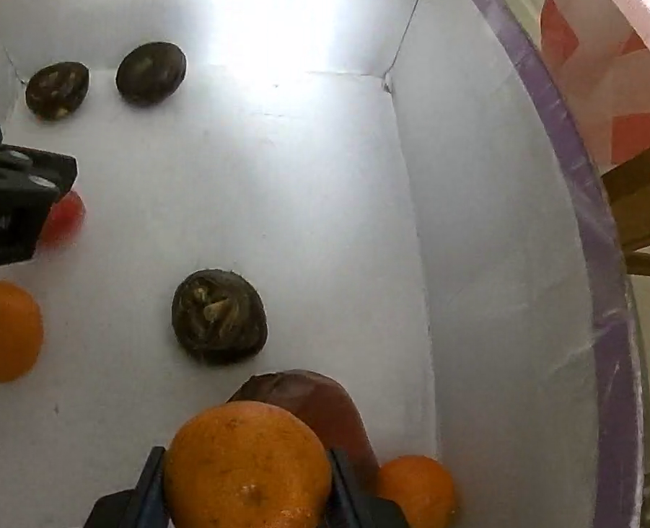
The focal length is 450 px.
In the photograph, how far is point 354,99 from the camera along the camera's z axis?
26.2 centimetres

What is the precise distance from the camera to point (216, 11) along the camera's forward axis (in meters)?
0.221

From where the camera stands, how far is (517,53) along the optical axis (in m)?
0.151

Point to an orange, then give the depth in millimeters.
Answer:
[247,482], 86 millimeters

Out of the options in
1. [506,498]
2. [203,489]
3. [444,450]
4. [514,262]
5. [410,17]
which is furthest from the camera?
[410,17]

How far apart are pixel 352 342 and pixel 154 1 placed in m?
0.214

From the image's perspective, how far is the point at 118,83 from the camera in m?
0.221

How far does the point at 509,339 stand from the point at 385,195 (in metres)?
0.111

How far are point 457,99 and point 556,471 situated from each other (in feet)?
0.529

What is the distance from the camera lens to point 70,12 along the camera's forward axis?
19.4 centimetres

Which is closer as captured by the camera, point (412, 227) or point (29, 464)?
point (29, 464)

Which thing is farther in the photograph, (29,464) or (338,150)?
(338,150)

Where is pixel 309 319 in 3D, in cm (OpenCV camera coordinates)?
(-0.7, 2.6, 20.4)

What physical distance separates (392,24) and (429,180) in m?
0.098

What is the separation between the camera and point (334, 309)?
20.9cm

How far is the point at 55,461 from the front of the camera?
0.506ft

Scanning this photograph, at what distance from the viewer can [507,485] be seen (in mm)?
138

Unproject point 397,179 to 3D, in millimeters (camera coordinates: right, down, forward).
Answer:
(41, -48, 246)
